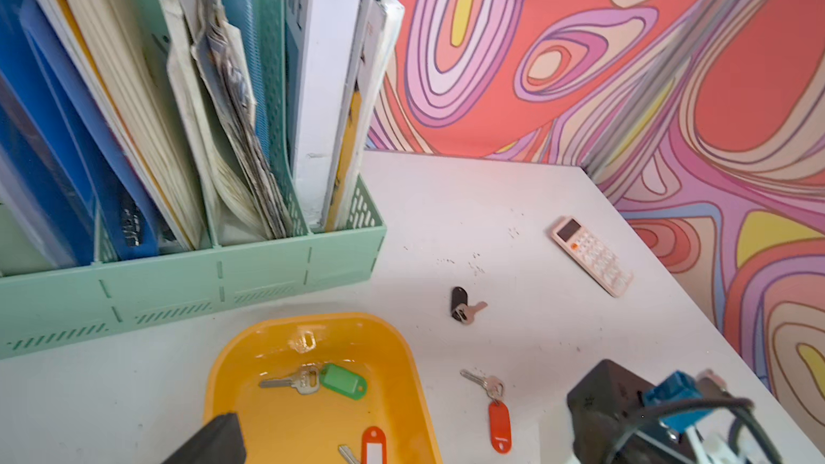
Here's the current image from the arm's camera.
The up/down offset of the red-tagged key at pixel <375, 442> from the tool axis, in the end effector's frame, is 21.9cm down.
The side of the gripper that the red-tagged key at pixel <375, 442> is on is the left.
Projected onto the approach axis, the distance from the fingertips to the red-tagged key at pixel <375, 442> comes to 14.9cm.
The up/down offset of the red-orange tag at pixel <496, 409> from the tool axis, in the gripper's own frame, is 24.4cm down.
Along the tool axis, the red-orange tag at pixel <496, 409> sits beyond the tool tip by 20.2cm.
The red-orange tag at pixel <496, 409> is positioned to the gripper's right.
